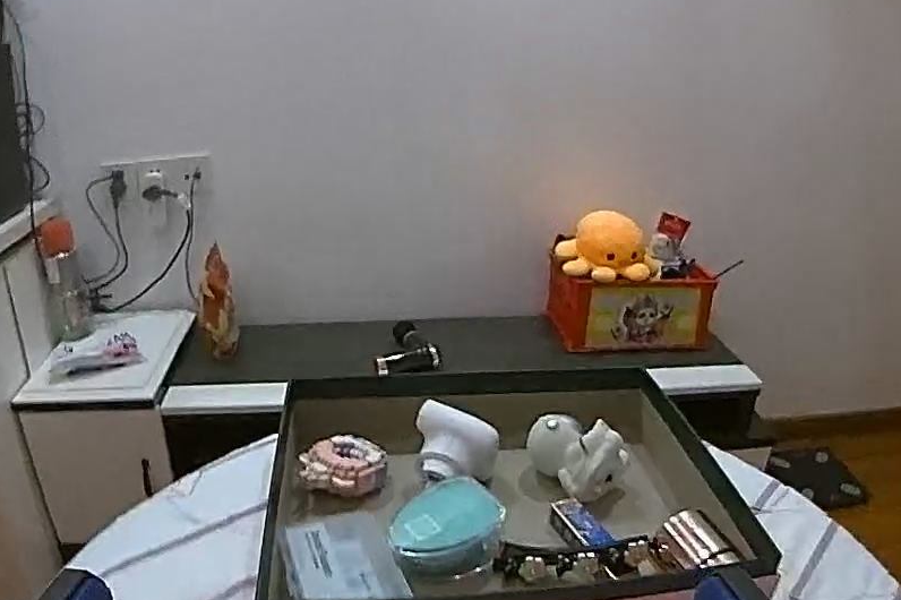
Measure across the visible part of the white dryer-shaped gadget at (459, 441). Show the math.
True size ≈ 5.4 cm
Opposite edges: (421, 434), (498, 450)
Apparent size = √((498 − 421)² + (450 − 434)²) = 79 px
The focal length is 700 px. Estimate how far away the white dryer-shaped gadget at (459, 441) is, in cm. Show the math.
Depth = focal length × true size ÷ apparent size = 700 × 5.4 ÷ 79 = 47.8 cm
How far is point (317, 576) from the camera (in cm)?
36.2
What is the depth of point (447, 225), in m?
1.496
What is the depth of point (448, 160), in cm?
143.6
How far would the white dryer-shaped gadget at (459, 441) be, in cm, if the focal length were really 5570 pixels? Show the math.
Depth = focal length × true size ÷ apparent size = 5570 × 5.4 ÷ 79 = 380.7 cm
